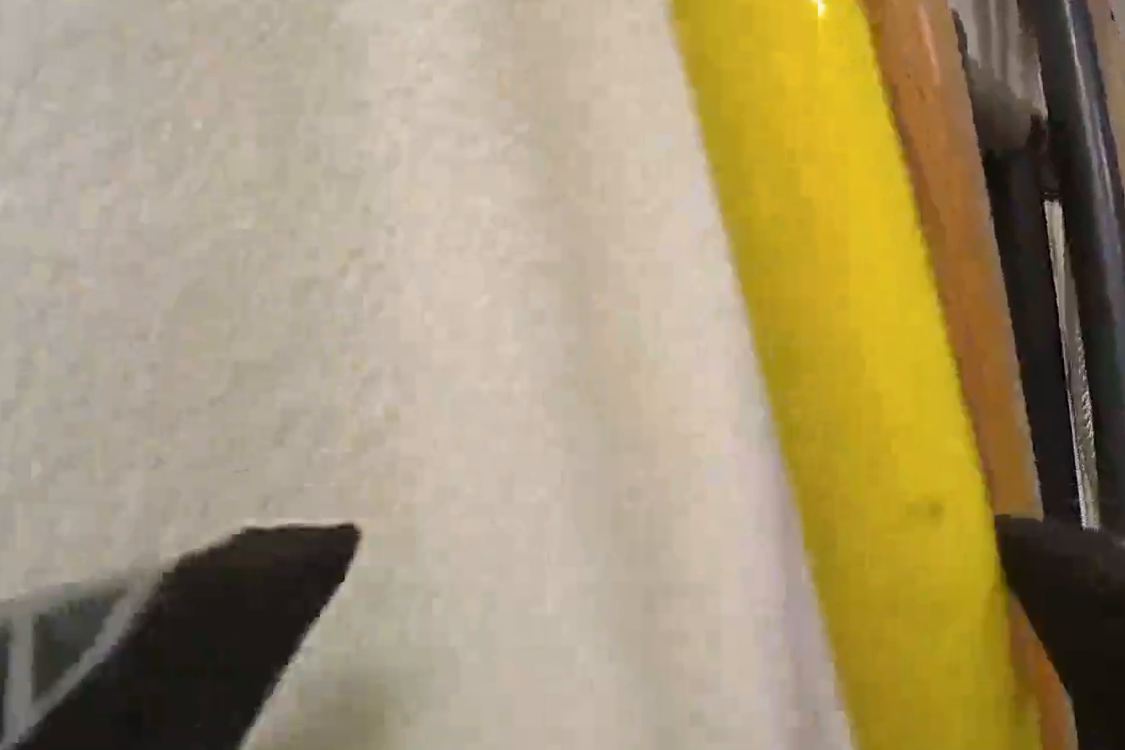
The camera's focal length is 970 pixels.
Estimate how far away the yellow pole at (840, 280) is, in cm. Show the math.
Real span ≈ 2.2 cm
Edges: (747, 304), (927, 259)
Span in pixels = √((927 − 747)² + (304 − 259)²) = 186 px
Depth = focal length × real span ÷ span in pixels = 970 × 2.2 ÷ 186 = 11.5 cm
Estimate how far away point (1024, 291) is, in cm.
46.1
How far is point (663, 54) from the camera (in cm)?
27.0
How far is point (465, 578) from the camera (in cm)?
18.8
